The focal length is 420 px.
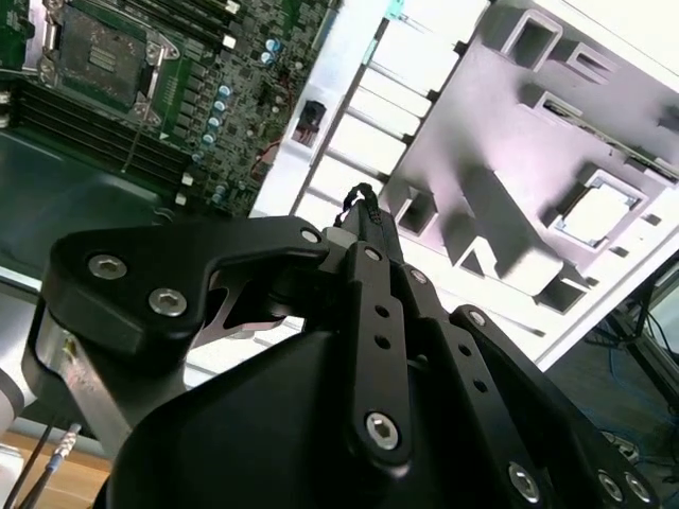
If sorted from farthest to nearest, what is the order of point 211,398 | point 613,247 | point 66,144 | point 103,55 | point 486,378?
point 613,247 > point 66,144 > point 103,55 > point 486,378 > point 211,398

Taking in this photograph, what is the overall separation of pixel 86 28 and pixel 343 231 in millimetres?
289

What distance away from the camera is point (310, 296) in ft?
0.367

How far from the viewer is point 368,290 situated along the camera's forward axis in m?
0.102

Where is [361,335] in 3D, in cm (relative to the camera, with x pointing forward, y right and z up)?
(8.4, 0.5, -1.7)

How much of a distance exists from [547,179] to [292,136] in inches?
10.59

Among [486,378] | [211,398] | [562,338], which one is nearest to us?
[211,398]

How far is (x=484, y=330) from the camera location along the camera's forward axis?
117 mm

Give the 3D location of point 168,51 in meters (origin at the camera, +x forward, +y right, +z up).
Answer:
(0.308, -0.126, 0.148)

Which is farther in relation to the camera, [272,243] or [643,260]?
[643,260]

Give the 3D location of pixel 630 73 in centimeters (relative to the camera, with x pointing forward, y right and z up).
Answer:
(31.6, 22.3, 13.5)

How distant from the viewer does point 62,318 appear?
73 millimetres

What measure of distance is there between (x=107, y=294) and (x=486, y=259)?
1.262 feet

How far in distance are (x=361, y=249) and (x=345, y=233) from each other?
20 millimetres

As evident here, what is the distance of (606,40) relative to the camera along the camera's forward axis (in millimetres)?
305

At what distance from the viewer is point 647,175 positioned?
1.091ft

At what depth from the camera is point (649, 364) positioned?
103.2 centimetres

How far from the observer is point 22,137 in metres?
0.345

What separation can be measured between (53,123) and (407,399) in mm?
383

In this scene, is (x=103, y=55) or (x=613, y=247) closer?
(x=103, y=55)

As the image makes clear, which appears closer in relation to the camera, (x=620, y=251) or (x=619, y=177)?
(x=619, y=177)

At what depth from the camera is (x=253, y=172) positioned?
35.6cm

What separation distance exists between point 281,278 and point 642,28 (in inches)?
13.62
